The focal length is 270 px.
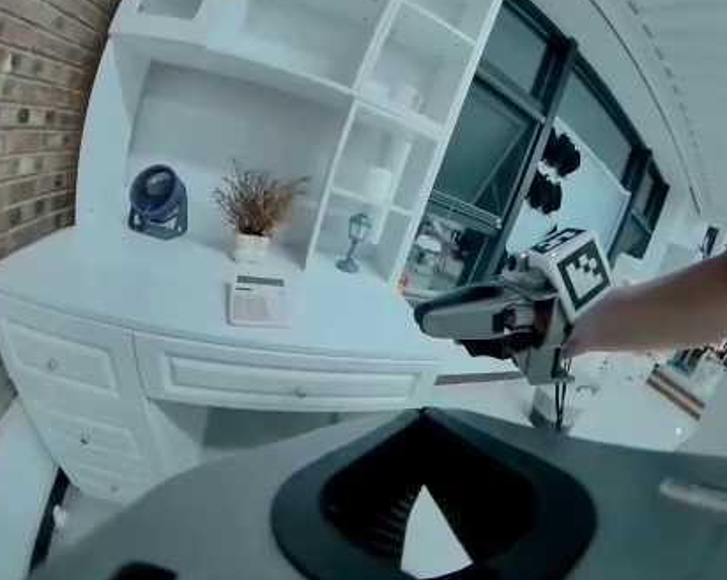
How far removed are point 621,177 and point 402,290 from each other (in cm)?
261.6

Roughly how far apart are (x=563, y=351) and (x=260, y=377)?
0.482m

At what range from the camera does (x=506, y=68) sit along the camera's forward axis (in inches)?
47.93

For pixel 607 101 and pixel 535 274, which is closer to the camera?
pixel 535 274

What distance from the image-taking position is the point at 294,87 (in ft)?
2.287

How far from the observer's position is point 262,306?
520 millimetres

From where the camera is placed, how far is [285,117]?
81.9cm

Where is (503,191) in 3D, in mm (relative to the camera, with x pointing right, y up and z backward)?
(912, 662, -1546)

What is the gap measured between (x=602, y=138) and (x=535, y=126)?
1042 millimetres

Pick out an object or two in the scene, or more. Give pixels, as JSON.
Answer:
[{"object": "small dark fan", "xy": [158, 202]}]

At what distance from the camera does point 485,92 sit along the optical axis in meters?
1.259

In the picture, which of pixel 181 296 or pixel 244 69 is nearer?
pixel 181 296

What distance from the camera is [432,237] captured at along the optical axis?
161.9 cm

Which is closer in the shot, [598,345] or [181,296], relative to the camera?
[598,345]

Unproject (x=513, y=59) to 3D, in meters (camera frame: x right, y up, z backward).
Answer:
(0.899, 1.498, -1.197)

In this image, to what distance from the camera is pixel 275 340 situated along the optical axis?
46.6 cm

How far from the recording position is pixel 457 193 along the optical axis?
1563 mm

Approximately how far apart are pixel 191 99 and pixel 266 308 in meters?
0.799
